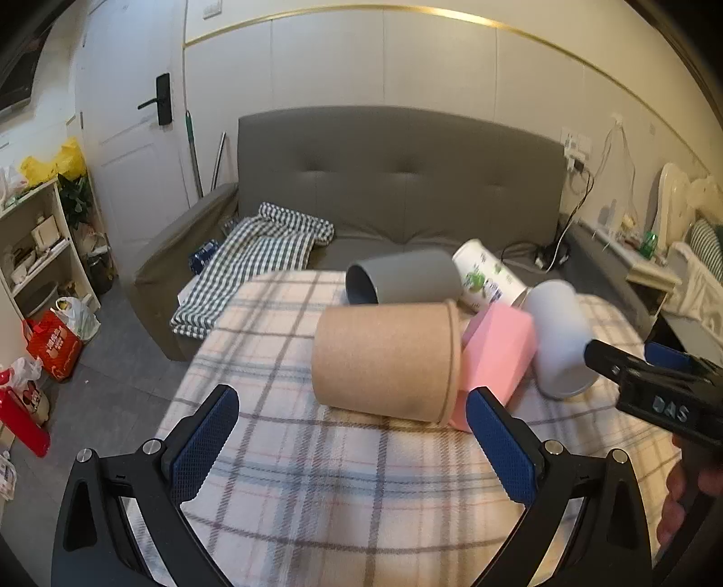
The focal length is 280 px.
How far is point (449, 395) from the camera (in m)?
0.147
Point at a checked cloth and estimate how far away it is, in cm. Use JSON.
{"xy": [267, 237], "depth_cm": 76.5}
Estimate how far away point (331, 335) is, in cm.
17.0
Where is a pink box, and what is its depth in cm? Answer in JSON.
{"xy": [500, 341], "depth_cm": 18.5}
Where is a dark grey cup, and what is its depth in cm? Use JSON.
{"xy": [423, 276], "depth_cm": 24.4}
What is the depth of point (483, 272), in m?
0.264
